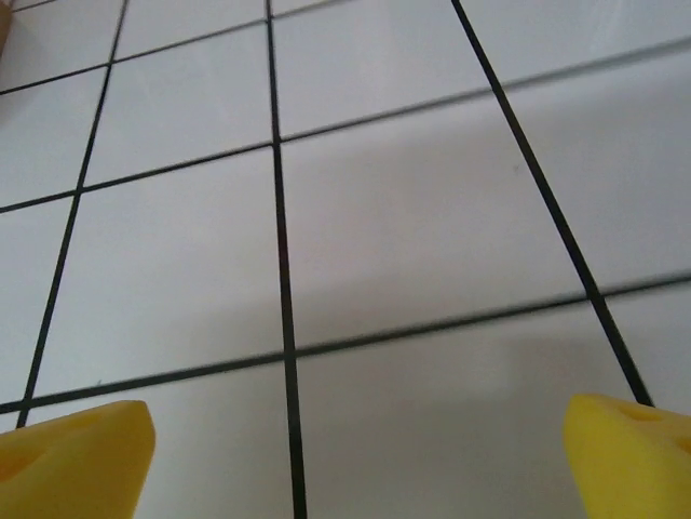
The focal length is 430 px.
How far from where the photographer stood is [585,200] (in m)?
0.150

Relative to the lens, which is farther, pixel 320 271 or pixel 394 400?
pixel 320 271

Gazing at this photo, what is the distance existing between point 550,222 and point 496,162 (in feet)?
0.107

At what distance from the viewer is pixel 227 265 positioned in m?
0.166

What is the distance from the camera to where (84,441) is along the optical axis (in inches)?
2.88

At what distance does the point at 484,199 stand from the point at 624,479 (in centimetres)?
10.5

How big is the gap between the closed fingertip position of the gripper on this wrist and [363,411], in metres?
0.038

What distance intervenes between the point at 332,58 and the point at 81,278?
0.512ft

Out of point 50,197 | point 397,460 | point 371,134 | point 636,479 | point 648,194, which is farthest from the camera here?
point 50,197

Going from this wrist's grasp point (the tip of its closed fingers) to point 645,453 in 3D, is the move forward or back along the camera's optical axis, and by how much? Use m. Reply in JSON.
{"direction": "back", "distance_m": 0.025}

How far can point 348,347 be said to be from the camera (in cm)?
14.1

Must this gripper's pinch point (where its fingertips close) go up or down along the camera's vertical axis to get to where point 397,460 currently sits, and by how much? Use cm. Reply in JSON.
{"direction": "down", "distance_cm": 2.2}

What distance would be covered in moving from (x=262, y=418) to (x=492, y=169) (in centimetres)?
12.3

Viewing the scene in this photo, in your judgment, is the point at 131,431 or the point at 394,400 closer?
the point at 131,431

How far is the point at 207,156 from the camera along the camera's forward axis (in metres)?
0.198

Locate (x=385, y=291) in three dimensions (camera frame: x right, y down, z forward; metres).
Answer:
(0.014, 0.009, 0.148)

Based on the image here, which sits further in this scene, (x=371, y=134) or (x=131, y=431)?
(x=371, y=134)

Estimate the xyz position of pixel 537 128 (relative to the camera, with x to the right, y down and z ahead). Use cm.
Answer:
(7.7, -5.4, 17.0)

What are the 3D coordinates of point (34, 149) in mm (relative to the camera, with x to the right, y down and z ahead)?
(-168, -61, 227)

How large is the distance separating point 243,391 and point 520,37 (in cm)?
19.6

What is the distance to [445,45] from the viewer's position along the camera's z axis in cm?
20.4

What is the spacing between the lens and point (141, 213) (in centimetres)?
18.8

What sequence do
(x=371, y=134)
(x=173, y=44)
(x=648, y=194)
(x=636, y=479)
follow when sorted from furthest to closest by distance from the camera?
(x=173, y=44)
(x=371, y=134)
(x=648, y=194)
(x=636, y=479)

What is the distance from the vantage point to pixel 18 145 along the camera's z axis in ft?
0.759

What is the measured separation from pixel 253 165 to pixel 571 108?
0.444 feet

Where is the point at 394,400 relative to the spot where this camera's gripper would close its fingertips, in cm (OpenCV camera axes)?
(1.3, 0.7, 3.7)

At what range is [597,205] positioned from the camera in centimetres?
14.8
